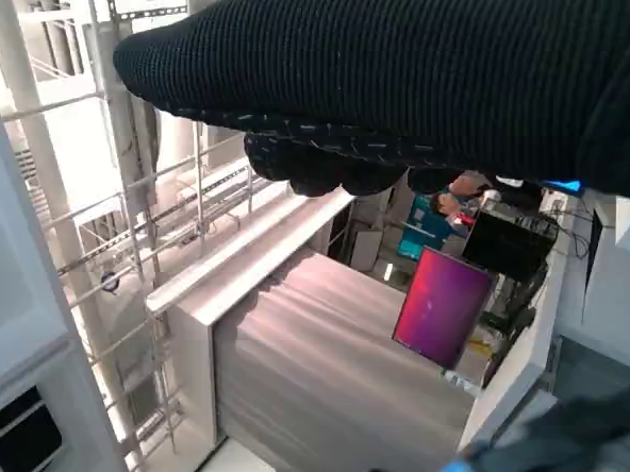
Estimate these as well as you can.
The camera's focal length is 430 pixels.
depth of the glove near x=402, y=69: 6 cm
distance from camera to the point at x=310, y=15: 7 cm
the point at x=351, y=31 distance to camera: 7 cm
